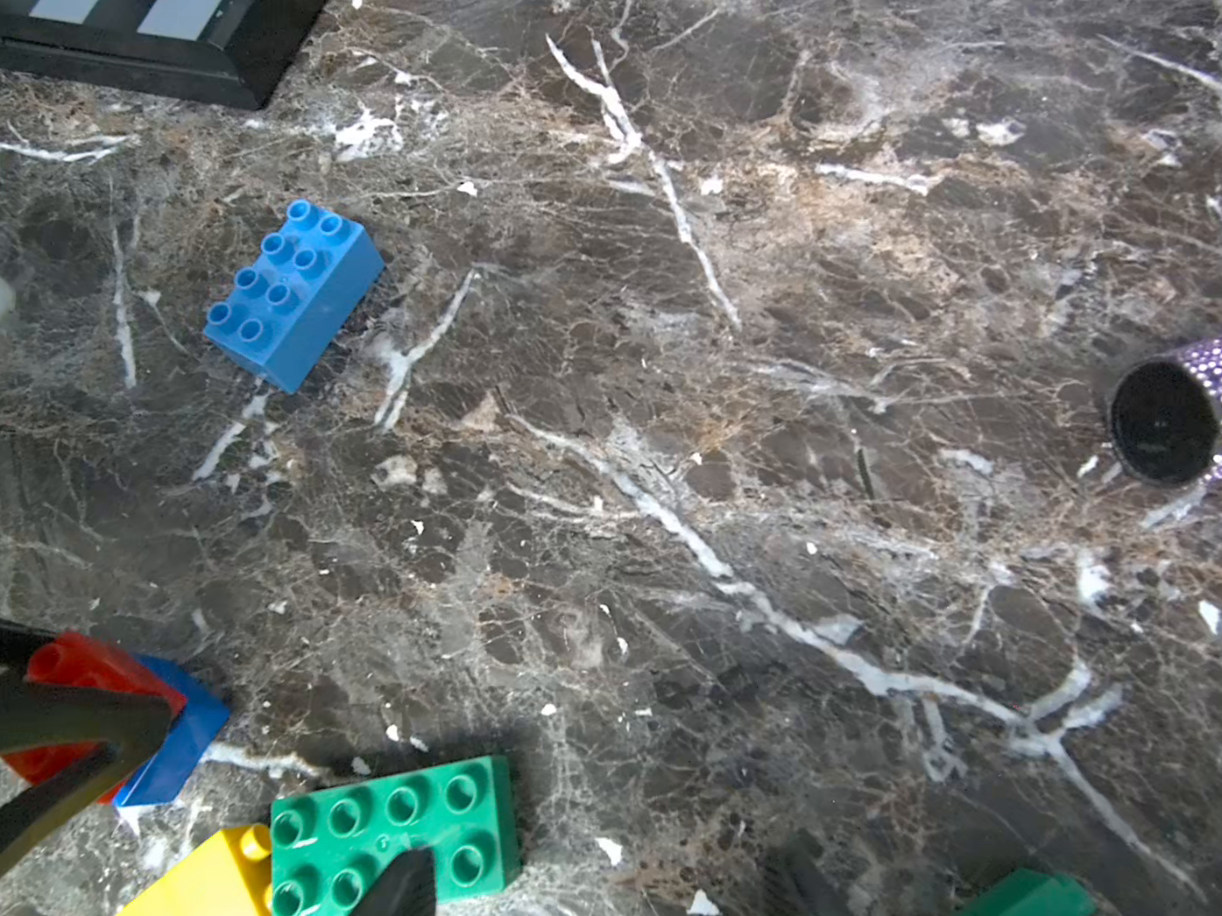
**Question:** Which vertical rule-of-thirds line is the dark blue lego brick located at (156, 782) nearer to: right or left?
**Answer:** Left.

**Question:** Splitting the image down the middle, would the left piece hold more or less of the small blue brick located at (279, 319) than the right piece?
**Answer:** More.

